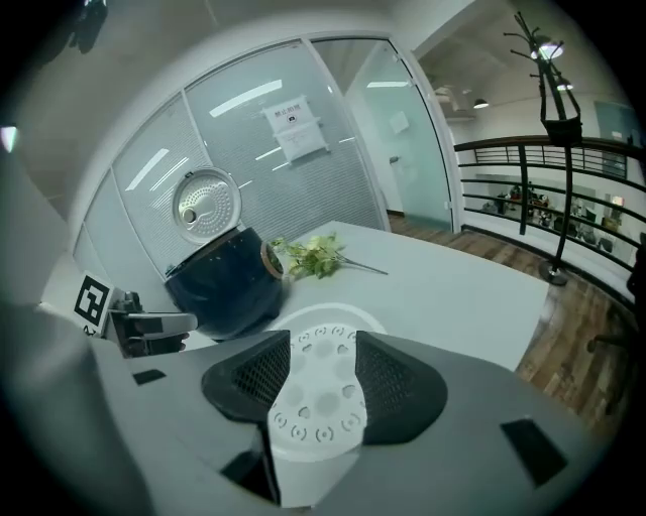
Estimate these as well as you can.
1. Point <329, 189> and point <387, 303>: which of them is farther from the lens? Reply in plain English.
Farther: point <329, 189>
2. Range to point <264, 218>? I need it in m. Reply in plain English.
About 1.142 m.
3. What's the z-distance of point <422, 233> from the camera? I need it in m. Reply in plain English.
1.787 m or so.
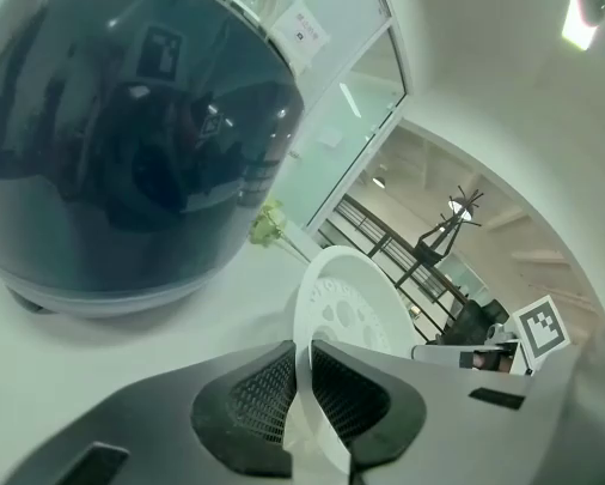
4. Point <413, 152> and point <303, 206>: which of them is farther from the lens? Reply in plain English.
Farther: point <413, 152>
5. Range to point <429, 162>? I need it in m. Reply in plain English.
About 3.204 m.
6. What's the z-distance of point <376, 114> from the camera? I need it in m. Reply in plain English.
1.602 m or so.
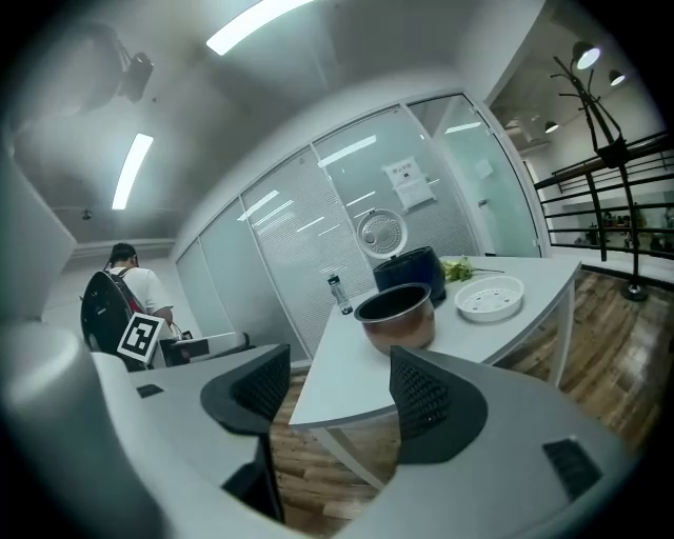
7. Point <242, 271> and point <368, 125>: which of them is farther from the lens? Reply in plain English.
Farther: point <242, 271>
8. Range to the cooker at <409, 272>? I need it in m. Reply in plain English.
About 0.539 m.
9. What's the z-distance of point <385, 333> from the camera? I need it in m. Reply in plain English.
0.369 m or so.
